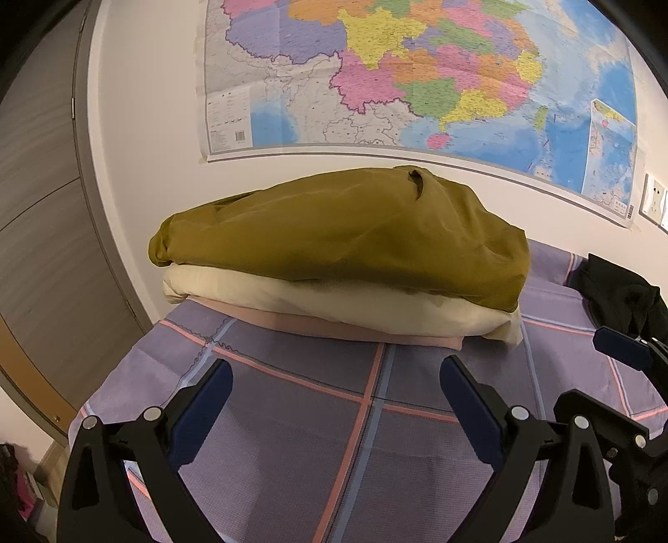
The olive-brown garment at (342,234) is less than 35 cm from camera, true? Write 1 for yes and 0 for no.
1

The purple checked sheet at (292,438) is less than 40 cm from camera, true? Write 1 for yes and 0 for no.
1

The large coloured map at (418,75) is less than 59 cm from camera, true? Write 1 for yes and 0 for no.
1

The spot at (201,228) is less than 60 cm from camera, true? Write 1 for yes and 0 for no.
1

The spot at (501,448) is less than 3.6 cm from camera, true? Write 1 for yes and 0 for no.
0

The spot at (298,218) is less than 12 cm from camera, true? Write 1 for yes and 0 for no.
0

